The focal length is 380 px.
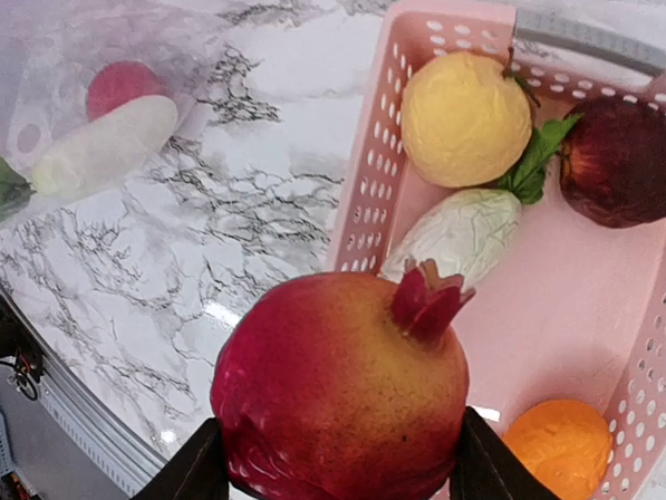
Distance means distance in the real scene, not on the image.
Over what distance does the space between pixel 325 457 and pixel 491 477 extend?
3.3 centimetres

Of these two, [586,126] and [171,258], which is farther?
[171,258]

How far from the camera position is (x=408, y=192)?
0.252 meters

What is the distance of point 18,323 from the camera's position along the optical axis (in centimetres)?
48.4

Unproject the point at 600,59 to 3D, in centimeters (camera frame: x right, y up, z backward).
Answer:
(13.1, 9.1, -13.9)

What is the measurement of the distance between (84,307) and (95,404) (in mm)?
135

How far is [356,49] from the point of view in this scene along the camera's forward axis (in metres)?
0.258

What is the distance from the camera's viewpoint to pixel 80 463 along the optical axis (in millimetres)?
455

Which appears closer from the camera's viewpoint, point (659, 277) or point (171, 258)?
point (659, 277)

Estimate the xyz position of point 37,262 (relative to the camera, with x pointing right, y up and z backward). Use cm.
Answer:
(-42.8, -2.1, -44.3)

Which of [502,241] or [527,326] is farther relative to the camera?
[527,326]

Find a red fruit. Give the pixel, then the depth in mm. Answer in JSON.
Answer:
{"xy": [337, 378], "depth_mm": 72}

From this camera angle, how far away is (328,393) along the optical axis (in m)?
0.071

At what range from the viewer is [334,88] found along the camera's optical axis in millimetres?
267

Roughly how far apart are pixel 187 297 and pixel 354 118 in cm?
21.1

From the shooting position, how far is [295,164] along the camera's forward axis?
0.282m

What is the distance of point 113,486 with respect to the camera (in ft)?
1.391

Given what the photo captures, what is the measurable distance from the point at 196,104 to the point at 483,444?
1.097ft
